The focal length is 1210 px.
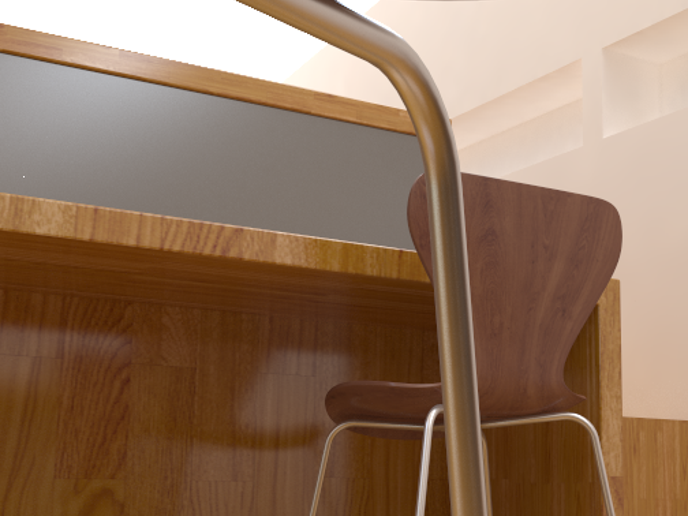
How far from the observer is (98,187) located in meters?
2.17

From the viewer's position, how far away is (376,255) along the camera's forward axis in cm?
184

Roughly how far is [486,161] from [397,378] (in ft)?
6.34

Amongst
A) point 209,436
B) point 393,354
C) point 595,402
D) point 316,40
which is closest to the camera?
point 595,402

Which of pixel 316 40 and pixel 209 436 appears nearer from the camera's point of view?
pixel 209 436

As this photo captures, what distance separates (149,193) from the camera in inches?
87.2

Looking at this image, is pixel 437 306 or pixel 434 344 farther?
pixel 434 344

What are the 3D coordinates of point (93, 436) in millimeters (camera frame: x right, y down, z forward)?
(-414, 297, 2047)

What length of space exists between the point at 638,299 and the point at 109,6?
16.3 feet

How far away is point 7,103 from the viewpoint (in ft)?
6.96

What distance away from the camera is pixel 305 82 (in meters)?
5.00

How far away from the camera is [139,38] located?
740cm

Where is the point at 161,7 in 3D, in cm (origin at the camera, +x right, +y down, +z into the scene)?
(-103, -143, 710)

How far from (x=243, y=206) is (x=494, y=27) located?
176 cm

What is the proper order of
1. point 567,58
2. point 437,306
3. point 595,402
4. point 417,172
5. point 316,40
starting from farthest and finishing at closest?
point 316,40 → point 567,58 → point 417,172 → point 595,402 → point 437,306

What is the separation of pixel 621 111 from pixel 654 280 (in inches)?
21.8

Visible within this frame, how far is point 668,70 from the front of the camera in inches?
134

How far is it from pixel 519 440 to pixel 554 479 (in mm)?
126

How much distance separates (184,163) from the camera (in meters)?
2.26

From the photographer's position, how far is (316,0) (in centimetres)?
33

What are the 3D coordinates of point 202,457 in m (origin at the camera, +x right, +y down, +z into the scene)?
(-0.24, 0.35, 2.13)

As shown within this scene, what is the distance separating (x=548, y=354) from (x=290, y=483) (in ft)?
2.10
